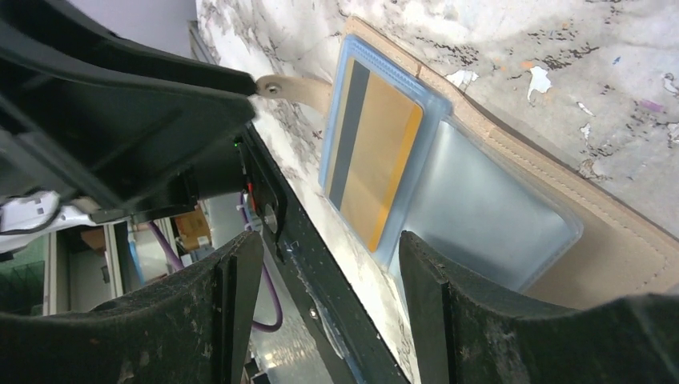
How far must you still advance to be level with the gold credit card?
approx. 43 mm
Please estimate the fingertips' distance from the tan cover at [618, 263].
approx. 98 mm
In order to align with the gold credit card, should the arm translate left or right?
right
